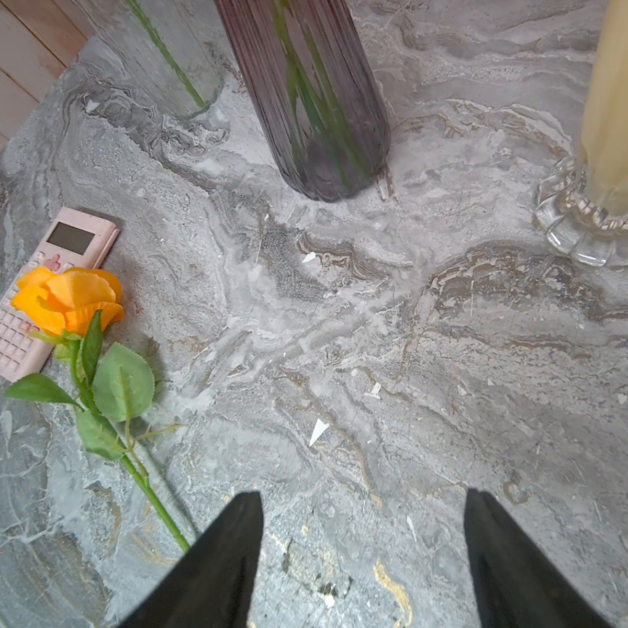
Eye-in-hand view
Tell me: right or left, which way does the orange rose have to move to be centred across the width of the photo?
right
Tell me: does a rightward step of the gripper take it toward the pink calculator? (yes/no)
no
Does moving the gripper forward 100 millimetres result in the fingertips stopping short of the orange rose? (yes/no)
yes
